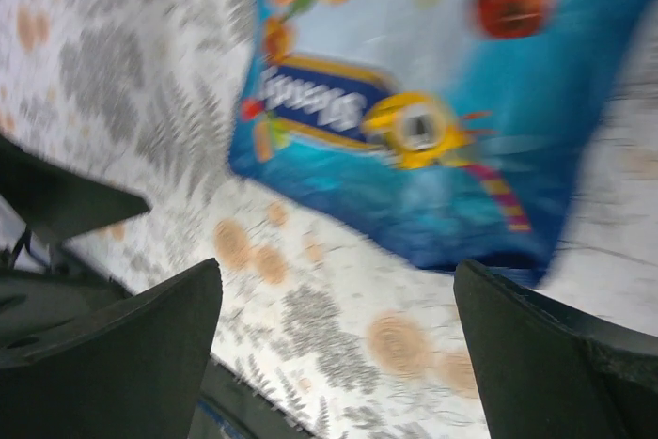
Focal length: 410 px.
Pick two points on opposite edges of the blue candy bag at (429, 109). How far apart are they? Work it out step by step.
Actual span ≈ 16.2 cm
Endpoints: (246, 80), (589, 136)
Span in pixels = √((589 - 246)² + (136 - 80)²) = 348 px
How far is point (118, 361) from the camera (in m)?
0.08
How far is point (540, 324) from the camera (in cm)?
8.5
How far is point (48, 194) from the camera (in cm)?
24.7
